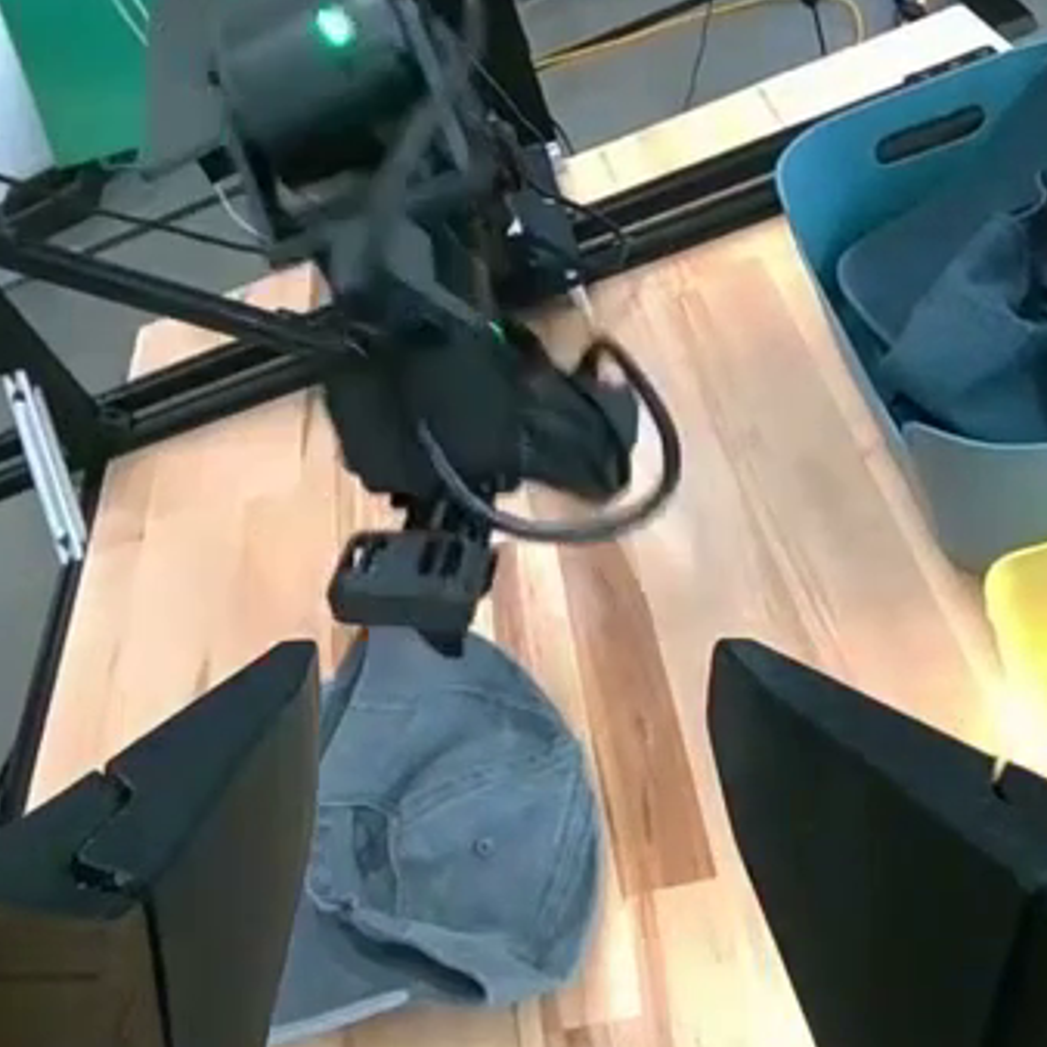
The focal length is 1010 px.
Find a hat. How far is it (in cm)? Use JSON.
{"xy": [450, 896], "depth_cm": 46.7}
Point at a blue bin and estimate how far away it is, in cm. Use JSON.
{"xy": [1014, 494], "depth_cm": 41.5}
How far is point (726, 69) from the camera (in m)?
2.658
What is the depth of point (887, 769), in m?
0.074
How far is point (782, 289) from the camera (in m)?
0.684
